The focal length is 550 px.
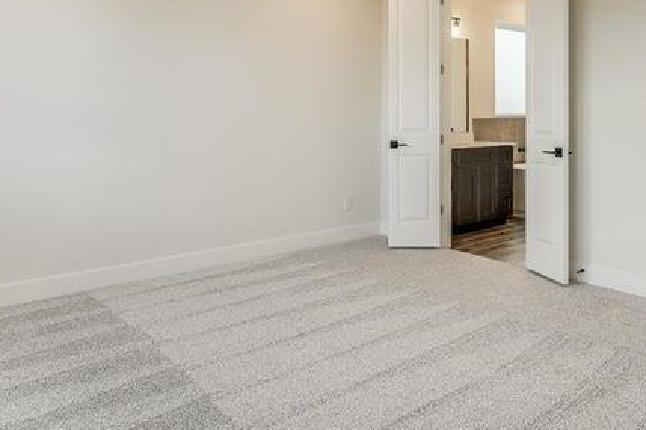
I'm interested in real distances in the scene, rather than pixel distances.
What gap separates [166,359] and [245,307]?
78 centimetres

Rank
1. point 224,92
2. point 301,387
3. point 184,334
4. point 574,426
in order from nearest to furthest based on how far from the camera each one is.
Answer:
1. point 574,426
2. point 301,387
3. point 184,334
4. point 224,92

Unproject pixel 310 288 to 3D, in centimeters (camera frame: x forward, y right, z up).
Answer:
(407, -7, -49)

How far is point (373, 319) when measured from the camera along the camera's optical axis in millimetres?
3477

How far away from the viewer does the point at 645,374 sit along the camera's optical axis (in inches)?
105

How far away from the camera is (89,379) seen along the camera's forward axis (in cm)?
287

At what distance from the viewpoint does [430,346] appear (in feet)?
10.1

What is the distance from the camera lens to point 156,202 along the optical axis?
4442 millimetres

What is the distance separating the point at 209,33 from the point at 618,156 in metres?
3.31

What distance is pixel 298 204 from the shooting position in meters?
5.20

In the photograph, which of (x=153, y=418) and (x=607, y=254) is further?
(x=607, y=254)

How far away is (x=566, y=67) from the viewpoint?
3775mm

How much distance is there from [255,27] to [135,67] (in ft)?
3.60

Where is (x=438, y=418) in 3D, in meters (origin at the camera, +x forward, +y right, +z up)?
(2.39, 0.49, -0.81)

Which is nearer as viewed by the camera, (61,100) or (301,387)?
(301,387)

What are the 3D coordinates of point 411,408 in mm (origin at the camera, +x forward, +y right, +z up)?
(2475, 388, -791)

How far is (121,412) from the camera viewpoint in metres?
2.57

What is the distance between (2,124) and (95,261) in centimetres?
114

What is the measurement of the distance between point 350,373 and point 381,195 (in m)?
3.17

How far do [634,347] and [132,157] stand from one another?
3556mm

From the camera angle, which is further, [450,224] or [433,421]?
[450,224]

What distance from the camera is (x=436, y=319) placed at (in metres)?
3.44

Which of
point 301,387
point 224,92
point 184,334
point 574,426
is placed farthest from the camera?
point 224,92
